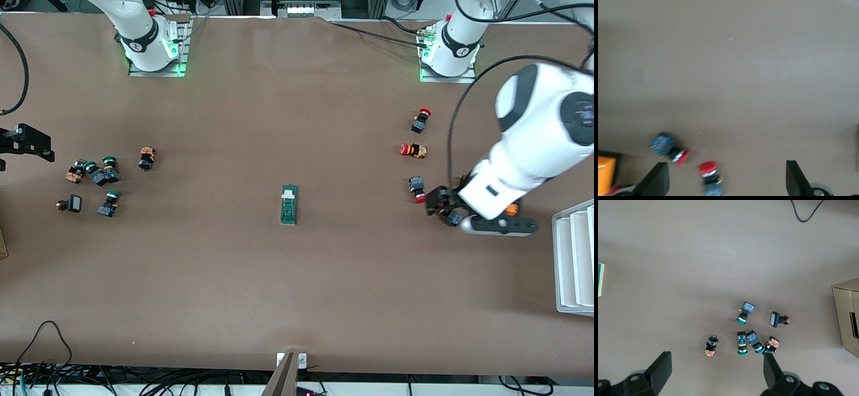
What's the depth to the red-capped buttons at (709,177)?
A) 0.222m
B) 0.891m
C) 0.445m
C
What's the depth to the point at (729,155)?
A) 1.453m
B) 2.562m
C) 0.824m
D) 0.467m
D
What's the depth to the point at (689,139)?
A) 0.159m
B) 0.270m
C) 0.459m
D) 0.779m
C
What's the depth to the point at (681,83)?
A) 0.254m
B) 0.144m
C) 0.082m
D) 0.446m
D
